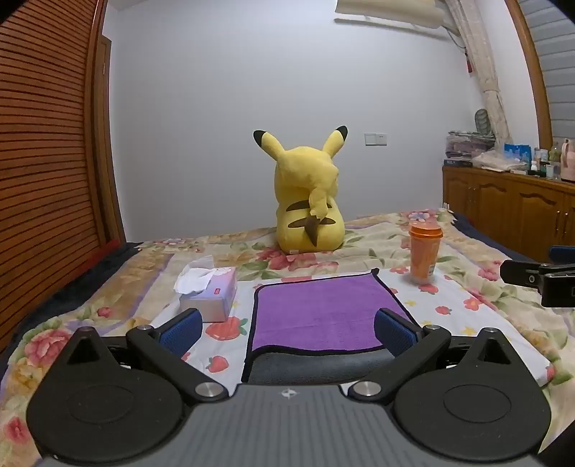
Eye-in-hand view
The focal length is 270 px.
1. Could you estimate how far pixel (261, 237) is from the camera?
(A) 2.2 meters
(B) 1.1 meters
B
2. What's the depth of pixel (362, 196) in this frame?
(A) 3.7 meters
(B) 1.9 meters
B
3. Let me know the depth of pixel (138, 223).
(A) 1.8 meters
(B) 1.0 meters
A
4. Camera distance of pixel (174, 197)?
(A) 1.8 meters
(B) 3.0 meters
A
